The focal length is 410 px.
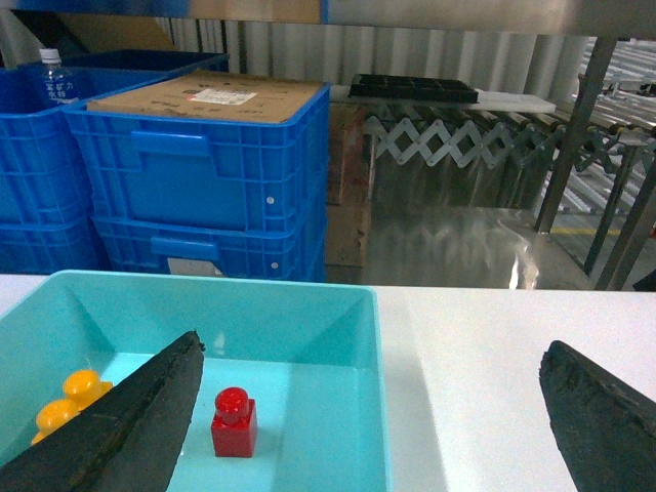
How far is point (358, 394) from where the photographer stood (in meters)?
0.407

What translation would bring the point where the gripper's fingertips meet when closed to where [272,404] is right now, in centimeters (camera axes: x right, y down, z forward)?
(-6.8, 12.0, 29.2)

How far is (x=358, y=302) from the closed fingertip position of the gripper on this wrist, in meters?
0.297

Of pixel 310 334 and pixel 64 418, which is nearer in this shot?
pixel 64 418

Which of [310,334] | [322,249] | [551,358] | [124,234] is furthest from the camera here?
[322,249]

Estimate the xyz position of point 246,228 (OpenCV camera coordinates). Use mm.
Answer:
(-127, -41, 597)

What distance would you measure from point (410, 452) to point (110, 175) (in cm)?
53.7

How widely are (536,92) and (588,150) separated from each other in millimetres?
565

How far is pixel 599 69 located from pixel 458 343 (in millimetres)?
1023

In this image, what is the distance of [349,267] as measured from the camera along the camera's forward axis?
1112 mm

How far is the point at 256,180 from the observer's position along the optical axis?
0.559 meters

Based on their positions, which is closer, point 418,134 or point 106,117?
point 106,117

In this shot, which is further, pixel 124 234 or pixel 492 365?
pixel 124 234

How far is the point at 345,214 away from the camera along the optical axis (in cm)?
103.9

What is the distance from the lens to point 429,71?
1878mm

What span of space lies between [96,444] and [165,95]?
2.401ft

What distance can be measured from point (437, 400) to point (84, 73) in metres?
0.936

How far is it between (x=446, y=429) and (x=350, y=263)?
0.734 m

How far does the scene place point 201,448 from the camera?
0.352 m

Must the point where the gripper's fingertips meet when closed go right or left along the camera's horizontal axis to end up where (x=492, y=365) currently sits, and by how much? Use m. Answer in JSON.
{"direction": "right", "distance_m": 0.169}

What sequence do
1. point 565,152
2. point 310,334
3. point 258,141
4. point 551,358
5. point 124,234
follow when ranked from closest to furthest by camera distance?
1. point 551,358
2. point 310,334
3. point 258,141
4. point 124,234
5. point 565,152

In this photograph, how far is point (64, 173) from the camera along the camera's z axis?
22.91 inches

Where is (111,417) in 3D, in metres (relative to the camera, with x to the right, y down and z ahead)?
(-0.039, 0.028, 0.072)

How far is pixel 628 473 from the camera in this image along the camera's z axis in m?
0.073

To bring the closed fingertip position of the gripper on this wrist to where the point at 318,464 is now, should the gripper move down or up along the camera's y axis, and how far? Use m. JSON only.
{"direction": "down", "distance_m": 0.153}

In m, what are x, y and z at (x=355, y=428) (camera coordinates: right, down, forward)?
(0.020, 0.158, 0.375)

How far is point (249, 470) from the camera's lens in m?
0.337
